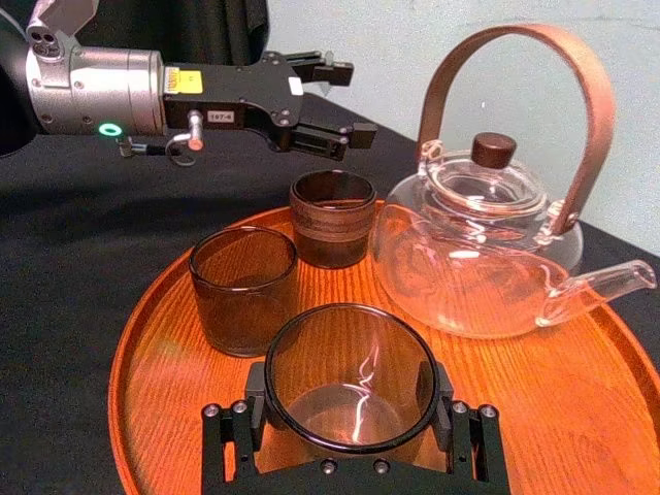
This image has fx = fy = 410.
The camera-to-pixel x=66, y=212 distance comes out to 41 centimeters.
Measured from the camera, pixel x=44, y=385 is 25 centimeters away.
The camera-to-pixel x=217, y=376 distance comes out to 25 centimeters.
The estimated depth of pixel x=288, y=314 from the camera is 26 centimeters.
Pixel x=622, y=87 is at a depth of 38 centimeters.
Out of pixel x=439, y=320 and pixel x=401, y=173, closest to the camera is pixel x=439, y=320.
